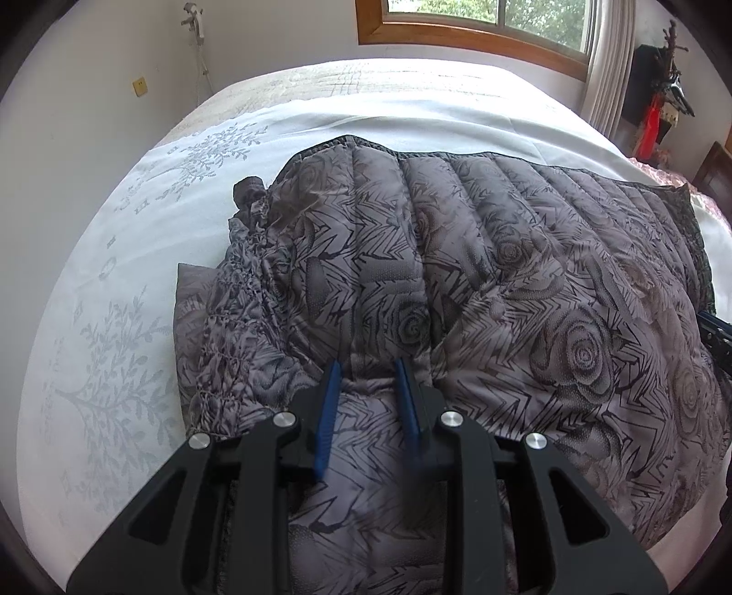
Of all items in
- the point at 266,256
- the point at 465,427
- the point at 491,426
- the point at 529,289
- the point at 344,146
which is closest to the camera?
the point at 465,427

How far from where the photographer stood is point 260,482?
0.175ft

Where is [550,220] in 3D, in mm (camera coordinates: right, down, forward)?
(105, -46, 130)

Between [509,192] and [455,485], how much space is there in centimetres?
15.5

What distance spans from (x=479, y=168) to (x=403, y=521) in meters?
0.195

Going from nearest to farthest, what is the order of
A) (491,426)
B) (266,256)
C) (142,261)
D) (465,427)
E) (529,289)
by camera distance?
(465,427) → (491,426) → (529,289) → (266,256) → (142,261)

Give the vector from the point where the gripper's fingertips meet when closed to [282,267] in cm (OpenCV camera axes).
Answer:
(-4.3, -5.3, 1.1)

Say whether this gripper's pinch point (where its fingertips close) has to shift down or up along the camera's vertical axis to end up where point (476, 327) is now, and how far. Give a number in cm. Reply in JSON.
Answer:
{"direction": "up", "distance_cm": 2.4}

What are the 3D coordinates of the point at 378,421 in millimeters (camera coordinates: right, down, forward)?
(5, 45, 100)

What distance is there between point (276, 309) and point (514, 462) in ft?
0.391

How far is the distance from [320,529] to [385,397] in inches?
2.34

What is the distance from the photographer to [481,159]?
0.541 ft

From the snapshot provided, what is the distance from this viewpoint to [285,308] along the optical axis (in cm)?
13.3

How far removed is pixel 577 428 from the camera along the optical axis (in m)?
0.086

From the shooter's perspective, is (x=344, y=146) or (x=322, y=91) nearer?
(x=344, y=146)

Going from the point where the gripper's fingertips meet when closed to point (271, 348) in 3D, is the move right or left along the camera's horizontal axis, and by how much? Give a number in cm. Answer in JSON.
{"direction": "left", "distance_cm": 4.3}

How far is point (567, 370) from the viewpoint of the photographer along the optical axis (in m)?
0.094

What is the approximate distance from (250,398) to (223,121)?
53.4 centimetres

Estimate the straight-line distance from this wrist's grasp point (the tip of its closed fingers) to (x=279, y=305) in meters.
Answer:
0.054

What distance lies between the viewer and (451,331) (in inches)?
4.59

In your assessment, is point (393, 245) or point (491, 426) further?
point (393, 245)

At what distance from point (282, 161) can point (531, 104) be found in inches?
19.86

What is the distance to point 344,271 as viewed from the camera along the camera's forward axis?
5.12 inches

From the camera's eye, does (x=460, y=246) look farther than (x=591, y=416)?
Yes

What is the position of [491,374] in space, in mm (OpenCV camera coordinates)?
(51, 29, 104)

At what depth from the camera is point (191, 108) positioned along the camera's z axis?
3.299 ft

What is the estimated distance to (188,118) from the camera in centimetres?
50.5
